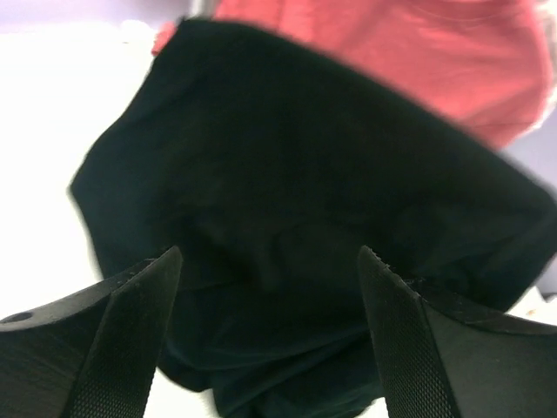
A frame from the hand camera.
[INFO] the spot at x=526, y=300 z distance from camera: 68 centimetres.
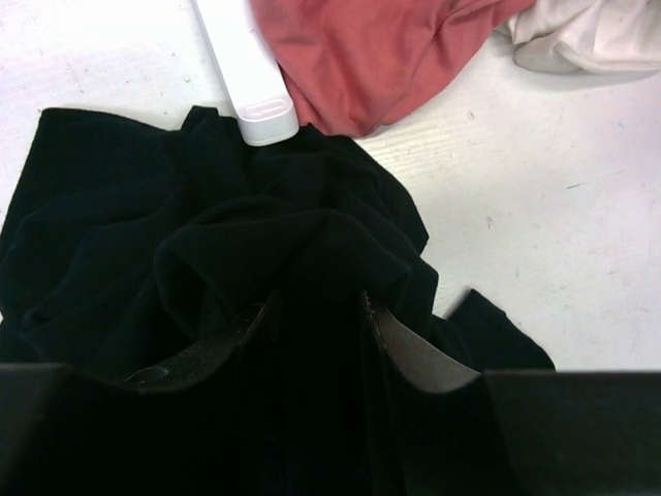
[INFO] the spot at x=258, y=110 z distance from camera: 20 centimetres.
